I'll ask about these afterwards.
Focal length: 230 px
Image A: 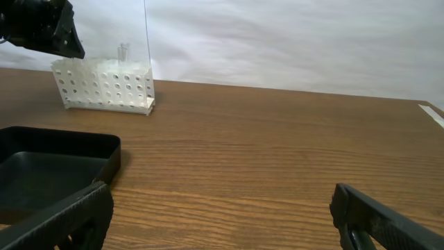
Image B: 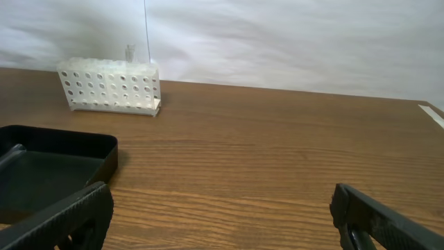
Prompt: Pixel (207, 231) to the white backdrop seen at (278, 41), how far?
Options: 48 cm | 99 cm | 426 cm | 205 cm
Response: 48 cm

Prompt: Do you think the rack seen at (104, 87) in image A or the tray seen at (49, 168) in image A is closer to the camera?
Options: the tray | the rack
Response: the tray

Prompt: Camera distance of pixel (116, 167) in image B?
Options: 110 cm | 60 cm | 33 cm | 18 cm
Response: 33 cm

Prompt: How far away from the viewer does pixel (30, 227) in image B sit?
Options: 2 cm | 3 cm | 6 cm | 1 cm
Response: 6 cm

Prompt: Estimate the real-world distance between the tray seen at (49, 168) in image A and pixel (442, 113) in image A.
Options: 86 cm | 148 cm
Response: 86 cm

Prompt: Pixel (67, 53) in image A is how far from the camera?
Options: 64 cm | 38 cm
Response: 38 cm

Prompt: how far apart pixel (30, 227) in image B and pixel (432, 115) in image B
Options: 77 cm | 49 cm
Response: 77 cm

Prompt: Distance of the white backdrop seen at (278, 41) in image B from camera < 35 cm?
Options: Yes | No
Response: No

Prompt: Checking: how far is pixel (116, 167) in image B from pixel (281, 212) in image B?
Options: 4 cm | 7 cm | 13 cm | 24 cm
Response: 24 cm

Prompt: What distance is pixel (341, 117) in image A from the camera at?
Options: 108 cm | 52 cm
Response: 52 cm

